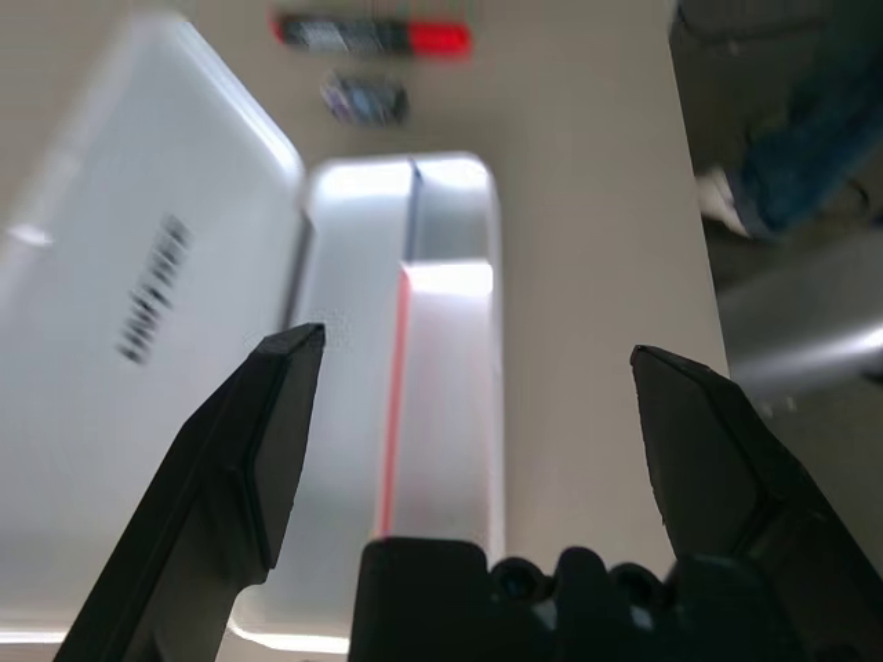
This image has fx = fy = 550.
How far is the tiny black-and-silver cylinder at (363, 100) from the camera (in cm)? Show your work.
Real size: about 4.8 cm
Edges: (322, 98), (409, 103)
Size in the image = sqrt((409 - 322)^2 + (103 - 98)^2) = 87 px
Depth = focal length * real size / size in the image = 550 * 4.8 / 87 = 30.3 cm
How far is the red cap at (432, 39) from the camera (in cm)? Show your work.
Real size: about 3.5 cm
Edges: (409, 39), (469, 39)
Size in the image = 469 - 409 = 60 px
Depth = focal length * real size / size in the image = 550 * 3.5 / 60 = 32.1 cm
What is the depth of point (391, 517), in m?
0.19
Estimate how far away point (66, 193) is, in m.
0.15
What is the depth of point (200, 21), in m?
0.39
